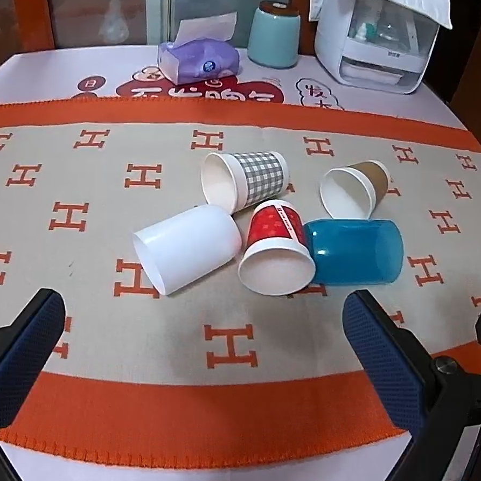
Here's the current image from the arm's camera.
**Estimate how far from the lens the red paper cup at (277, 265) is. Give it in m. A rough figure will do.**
0.30 metres from the camera.

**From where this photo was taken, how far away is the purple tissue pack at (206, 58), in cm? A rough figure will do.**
That's 58 centimetres.

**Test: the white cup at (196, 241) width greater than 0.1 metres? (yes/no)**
No

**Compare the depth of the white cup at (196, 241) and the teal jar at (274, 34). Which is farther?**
The teal jar, by depth.

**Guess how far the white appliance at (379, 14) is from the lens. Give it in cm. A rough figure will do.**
The camera is 53 centimetres from the white appliance at (379, 14).

